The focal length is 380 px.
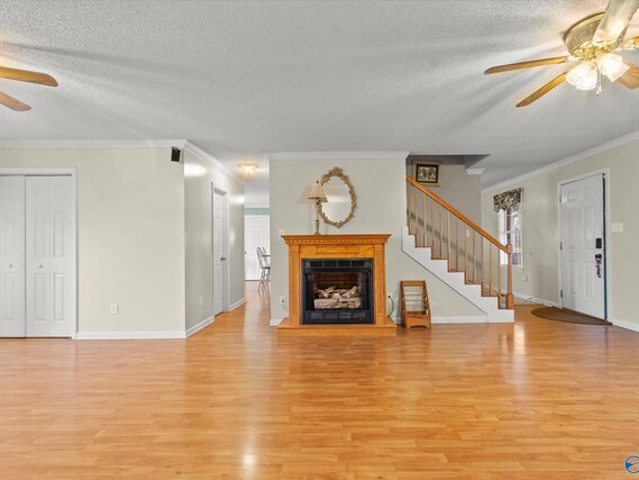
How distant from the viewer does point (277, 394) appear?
2.84 m

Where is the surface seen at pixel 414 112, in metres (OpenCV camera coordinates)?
(0.93, -1.23, 3.66)

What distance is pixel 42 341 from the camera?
4.60 m

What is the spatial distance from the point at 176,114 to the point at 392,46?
7.41 ft

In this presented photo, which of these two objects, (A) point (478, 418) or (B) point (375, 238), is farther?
(B) point (375, 238)

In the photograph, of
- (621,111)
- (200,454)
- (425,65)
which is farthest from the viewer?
(621,111)

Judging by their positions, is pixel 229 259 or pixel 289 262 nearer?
pixel 289 262

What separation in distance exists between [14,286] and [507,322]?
249 inches

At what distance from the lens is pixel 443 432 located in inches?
86.8

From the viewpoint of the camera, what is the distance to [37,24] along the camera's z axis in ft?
7.26

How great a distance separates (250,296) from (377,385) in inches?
232

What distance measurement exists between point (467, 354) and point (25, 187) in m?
5.42

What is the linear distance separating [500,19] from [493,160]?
158 inches

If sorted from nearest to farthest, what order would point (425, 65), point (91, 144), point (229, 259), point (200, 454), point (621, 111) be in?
point (200, 454)
point (425, 65)
point (621, 111)
point (91, 144)
point (229, 259)

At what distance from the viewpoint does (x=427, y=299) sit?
514cm

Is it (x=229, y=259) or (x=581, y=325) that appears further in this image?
(x=229, y=259)

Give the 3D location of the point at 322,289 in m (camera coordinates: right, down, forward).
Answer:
(0.05, 0.65, 5.02)

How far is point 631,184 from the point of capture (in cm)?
451

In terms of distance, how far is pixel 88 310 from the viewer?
4.66 meters

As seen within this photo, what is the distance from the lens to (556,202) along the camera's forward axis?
242 inches

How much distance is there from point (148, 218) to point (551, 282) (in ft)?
20.8

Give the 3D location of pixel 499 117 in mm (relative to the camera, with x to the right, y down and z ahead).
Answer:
(1835, -1249, 3806)

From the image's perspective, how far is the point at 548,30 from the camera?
7.22 ft
